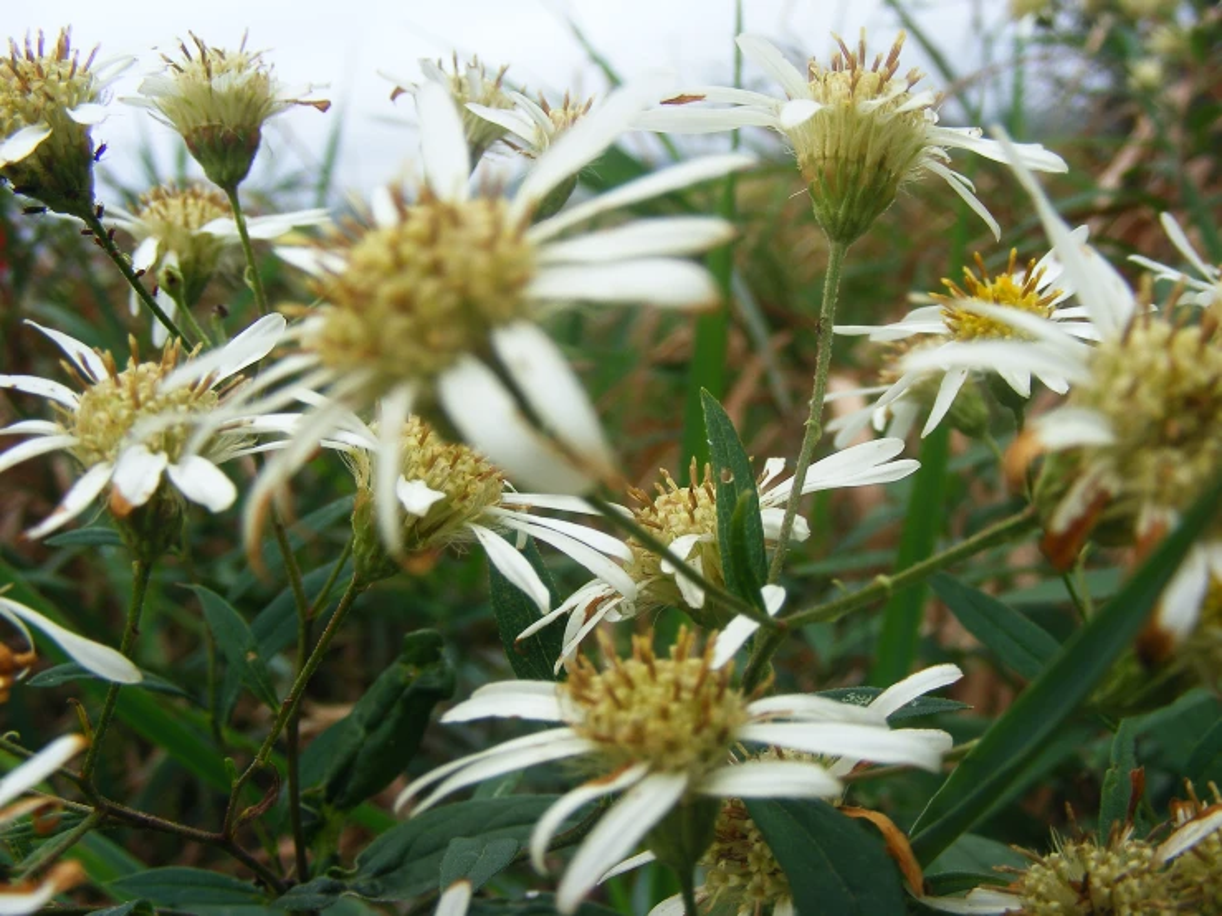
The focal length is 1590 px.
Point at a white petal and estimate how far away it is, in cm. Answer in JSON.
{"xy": [644, 190], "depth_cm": 7.0}
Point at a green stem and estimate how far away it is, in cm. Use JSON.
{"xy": [814, 402], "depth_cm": 8.9}
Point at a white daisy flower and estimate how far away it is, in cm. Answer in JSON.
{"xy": [486, 301], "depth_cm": 6.7}
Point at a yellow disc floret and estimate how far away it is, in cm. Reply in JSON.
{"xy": [424, 290], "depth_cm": 6.7}
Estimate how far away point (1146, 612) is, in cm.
6.4
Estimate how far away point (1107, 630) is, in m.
0.067
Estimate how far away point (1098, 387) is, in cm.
6.8
